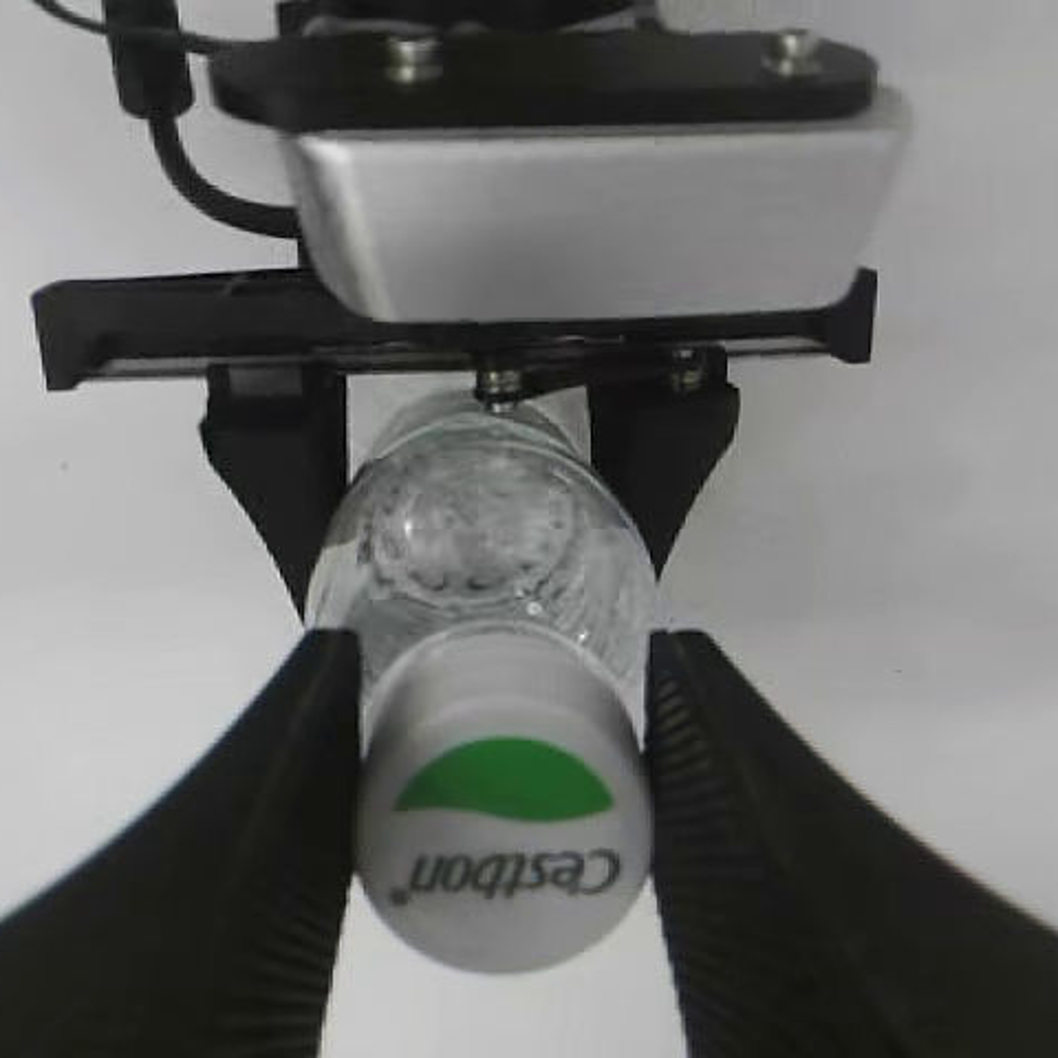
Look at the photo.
Operator: How wide is the white cap from the gripper's point of view? A rough figure will do.
Robot: 27mm
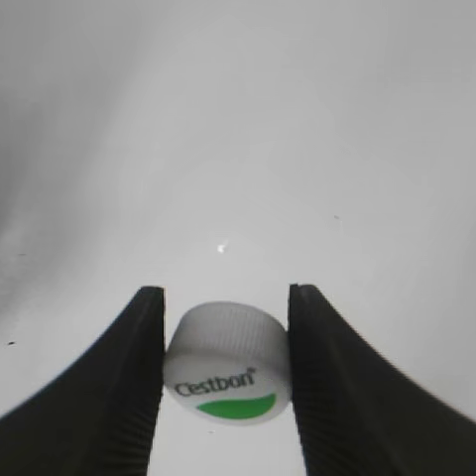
Operator: How wide is the cap from the gripper's point of view? A rough figure will do.
Robot: 27mm
